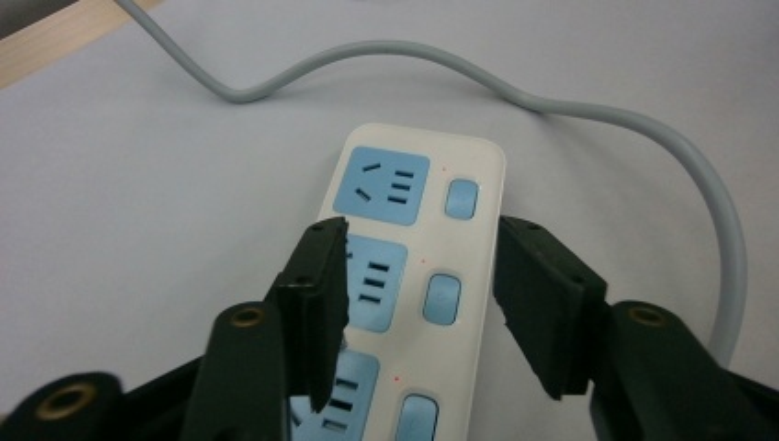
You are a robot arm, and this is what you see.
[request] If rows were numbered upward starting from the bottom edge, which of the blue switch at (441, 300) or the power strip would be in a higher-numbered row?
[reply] The power strip.
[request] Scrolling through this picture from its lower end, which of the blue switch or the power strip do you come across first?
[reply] The blue switch.
